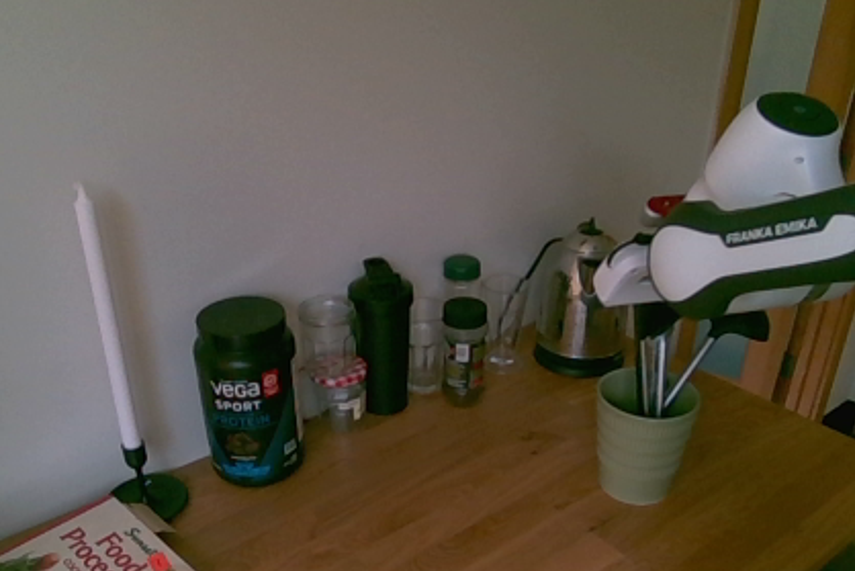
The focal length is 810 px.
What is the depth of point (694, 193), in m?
0.768
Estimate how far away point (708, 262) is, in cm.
63.3
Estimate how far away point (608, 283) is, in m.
0.834
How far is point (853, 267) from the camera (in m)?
0.524
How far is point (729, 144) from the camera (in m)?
0.702
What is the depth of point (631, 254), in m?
0.808
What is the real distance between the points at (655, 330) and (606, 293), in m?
0.146
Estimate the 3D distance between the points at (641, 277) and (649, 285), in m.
0.018
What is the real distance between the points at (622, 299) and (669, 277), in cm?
18.8
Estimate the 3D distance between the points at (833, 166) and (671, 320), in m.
0.293
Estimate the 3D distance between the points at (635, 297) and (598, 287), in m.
0.041
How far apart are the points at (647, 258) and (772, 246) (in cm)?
22.8
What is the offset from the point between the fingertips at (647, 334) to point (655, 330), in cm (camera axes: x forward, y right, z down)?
-1.6, 0.4, -0.4
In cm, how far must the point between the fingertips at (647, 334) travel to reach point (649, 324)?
4.5
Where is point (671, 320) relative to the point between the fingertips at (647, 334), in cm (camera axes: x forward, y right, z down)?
-4.2, 1.5, -1.4
